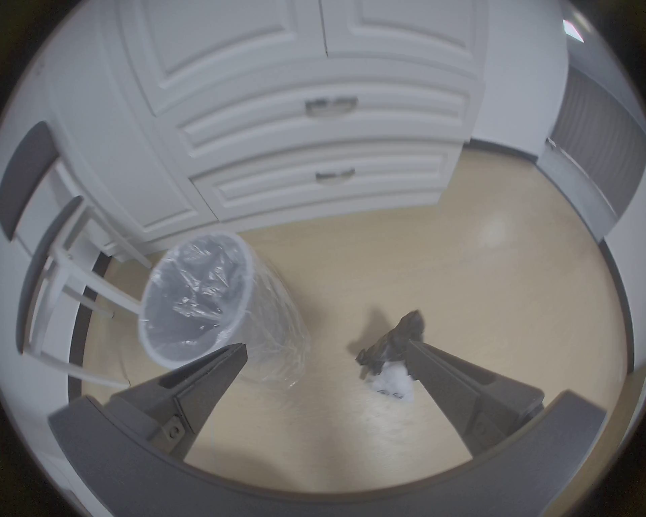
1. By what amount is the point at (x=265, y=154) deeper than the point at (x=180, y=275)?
0.101 metres farther.
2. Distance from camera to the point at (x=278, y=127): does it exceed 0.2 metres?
yep
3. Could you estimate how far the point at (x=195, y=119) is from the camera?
Around 0.260 metres.
